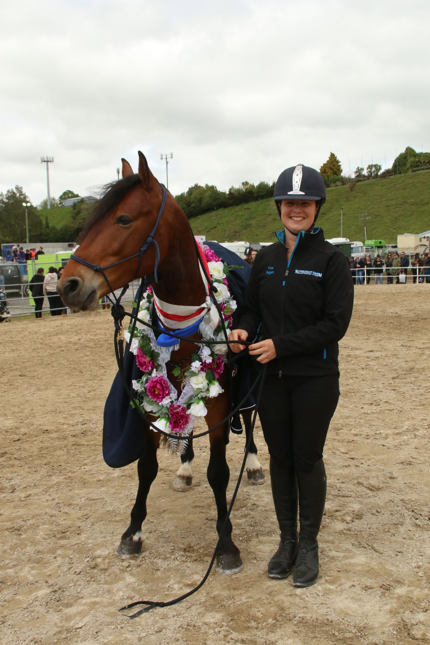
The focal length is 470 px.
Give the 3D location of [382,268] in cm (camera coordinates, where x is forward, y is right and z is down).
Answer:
(2011, 715, -232)

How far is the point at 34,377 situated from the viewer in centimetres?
677

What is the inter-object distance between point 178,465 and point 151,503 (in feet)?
2.20

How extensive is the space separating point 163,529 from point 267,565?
75 centimetres

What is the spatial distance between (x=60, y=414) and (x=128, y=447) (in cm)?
275

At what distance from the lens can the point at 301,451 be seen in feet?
7.47

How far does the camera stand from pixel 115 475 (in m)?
3.73

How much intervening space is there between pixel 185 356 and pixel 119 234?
790 mm

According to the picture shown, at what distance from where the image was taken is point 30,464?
3.92 metres

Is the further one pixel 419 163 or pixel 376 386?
pixel 419 163

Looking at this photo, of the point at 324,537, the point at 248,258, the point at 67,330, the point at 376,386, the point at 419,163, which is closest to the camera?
the point at 324,537

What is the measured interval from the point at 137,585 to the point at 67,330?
8.91 meters

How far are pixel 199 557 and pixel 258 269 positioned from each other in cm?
162

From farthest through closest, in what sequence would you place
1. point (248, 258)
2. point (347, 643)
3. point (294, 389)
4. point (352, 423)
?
1. point (248, 258)
2. point (352, 423)
3. point (294, 389)
4. point (347, 643)

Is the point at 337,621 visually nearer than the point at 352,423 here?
Yes

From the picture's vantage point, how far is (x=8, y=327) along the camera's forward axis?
1120 cm

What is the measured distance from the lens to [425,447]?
3904 millimetres

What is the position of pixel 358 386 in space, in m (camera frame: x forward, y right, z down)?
(5.72, 1.75, 0.78)

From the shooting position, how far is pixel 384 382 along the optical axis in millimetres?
5832

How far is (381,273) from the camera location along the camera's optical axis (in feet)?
73.7

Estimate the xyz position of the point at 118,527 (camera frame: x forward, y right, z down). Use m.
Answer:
(2.95, -0.60, 1.29)

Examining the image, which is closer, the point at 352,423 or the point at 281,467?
the point at 281,467

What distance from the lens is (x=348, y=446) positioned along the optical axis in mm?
4066
